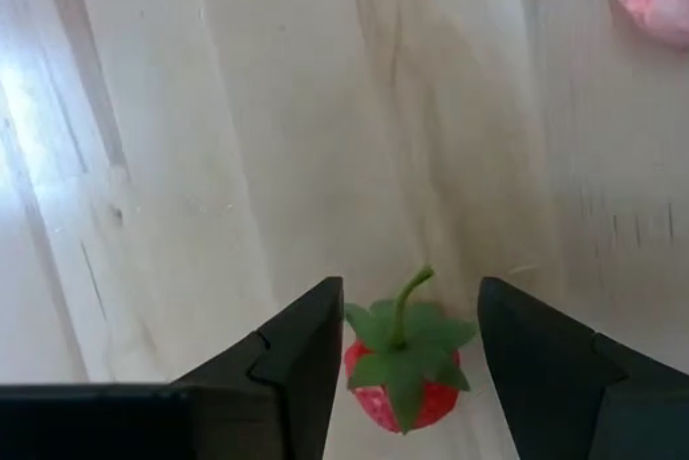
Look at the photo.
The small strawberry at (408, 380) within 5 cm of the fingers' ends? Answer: Yes
